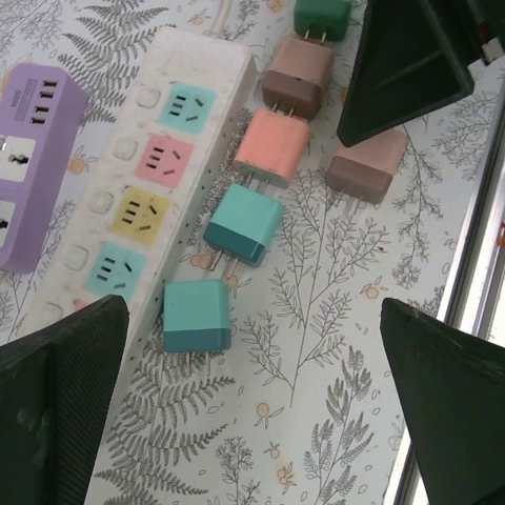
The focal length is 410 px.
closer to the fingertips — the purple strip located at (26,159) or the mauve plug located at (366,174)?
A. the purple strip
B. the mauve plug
B
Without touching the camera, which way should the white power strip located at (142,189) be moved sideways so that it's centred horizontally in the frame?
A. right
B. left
A
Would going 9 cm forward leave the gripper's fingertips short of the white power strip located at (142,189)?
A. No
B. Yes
B
